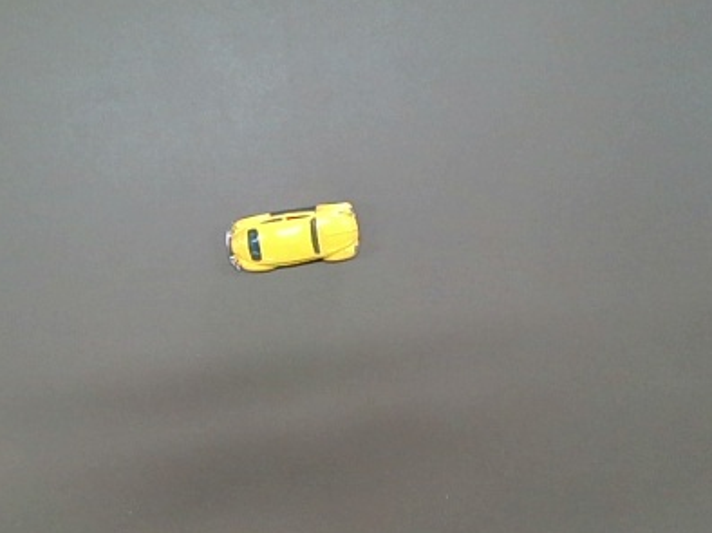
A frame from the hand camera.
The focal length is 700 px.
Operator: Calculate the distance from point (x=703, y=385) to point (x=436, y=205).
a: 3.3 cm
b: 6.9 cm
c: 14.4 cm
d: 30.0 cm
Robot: d
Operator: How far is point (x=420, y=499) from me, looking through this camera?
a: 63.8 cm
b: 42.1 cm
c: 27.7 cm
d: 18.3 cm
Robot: a
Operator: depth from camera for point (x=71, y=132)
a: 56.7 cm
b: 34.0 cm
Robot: a
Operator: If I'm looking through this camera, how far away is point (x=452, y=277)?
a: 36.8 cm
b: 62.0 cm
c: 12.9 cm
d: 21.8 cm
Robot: b
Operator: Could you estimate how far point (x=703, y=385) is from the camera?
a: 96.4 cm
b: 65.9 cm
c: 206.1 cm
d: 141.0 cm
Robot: b
